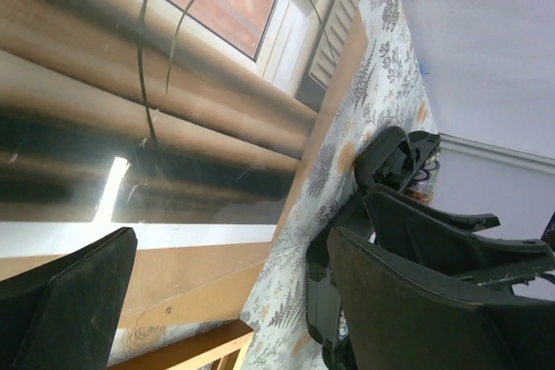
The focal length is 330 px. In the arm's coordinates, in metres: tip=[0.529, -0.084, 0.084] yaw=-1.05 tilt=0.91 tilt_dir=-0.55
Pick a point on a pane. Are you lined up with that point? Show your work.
Pane: at (235, 18)
Spot straight below the gripper: (151, 187)
Error right in the picture ≈ 0.067 m
Error up in the picture ≈ 0.084 m
Picture right, in the arm's axes = (cos(yaw), sin(yaw)) = (cos(-1.05), sin(-1.05)) = (0.498, -0.867)
Picture up, in the arm's axes = (-sin(yaw), cos(yaw)) = (0.867, 0.498)
Move = error right × picture right + error up × picture up = 0.067 × (0.498, -0.867) + 0.084 × (0.867, 0.498) = (0.106, -0.016) m
Goal = tip + move = (0.529, -0.084) + (0.106, -0.016) = (0.635, -0.100) m
Length of the move = √(0.106² + (-0.016)²) = 0.107 m
Lined up (within 0.02 m)? 0.107 ≥ 0.02, so no
